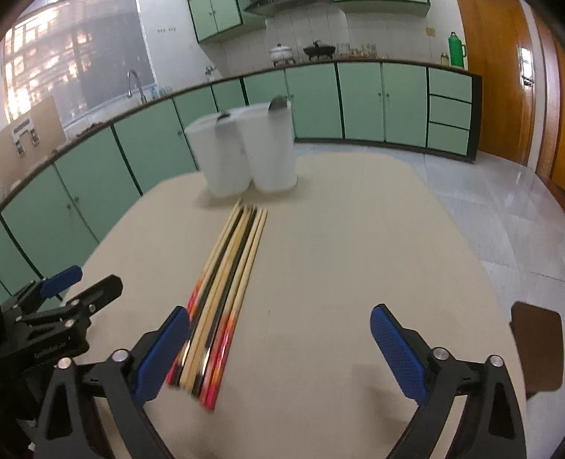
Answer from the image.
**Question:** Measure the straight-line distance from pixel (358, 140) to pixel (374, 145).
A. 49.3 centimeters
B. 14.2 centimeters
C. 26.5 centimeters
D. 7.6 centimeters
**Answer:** B

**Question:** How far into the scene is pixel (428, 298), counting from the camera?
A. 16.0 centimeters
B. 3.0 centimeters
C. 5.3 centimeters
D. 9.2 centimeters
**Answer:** A

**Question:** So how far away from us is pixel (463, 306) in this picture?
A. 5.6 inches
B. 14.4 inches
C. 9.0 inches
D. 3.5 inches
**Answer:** A

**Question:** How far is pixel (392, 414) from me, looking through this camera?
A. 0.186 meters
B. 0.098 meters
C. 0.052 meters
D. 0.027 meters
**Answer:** B

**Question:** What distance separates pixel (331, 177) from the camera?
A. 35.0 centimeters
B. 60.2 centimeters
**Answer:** A

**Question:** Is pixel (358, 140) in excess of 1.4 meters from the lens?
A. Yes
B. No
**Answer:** A

